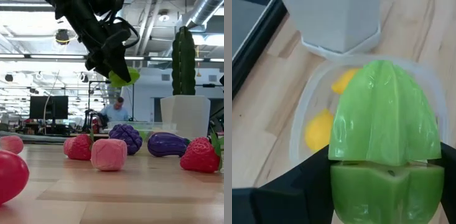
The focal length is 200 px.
[request] How far away from the viewer does the ribbed green toy fruit at [386, 134] sit (mm)? A rough figure will do. Leave out the unit.
[reply] 78
[request] Is the ribbed green toy fruit at [386, 134] higher or lower than the gripper's aim point in the wrist camera, and by what distance (mm)? A rough figure will do. Leave out the unit. Count down as positive.
[reply] -21
